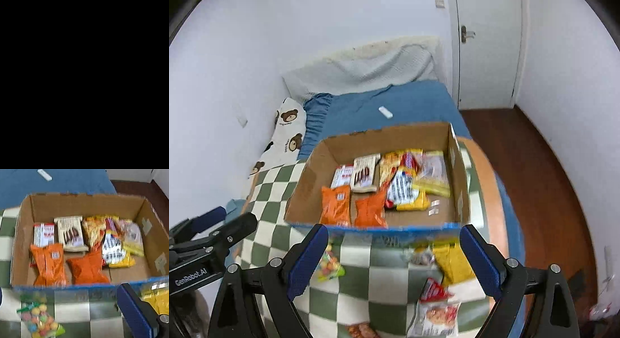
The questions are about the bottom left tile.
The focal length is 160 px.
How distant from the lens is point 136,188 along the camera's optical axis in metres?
1.990

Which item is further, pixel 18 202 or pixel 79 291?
pixel 18 202

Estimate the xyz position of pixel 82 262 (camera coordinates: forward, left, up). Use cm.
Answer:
(35.9, 0.3, -1.9)

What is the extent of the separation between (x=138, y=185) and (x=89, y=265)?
209.2 centimetres

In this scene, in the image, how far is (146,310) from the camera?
0.088 meters

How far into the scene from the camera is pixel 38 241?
403mm

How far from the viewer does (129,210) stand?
1.488 feet

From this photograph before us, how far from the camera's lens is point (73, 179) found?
1.114 meters

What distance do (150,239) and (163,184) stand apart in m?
2.009

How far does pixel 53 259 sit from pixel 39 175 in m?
0.965

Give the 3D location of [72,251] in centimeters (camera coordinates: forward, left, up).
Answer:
(41.0, 3.1, 0.4)

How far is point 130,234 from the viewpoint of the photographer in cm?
41.0

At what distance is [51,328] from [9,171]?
3.851ft

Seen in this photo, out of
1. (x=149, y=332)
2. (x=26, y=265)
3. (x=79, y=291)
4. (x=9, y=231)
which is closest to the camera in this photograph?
(x=149, y=332)

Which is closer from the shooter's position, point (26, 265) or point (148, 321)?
point (148, 321)

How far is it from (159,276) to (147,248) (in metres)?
0.090

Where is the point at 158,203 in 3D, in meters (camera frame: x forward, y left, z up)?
(1.929, -0.994, 0.621)

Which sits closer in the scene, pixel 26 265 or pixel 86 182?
pixel 26 265

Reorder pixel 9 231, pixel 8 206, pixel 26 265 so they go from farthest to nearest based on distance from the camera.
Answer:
1. pixel 8 206
2. pixel 9 231
3. pixel 26 265

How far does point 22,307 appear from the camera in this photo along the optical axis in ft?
1.086

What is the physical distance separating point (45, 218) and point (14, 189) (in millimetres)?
713

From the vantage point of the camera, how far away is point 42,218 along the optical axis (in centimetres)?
43.7

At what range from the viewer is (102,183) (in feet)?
3.766
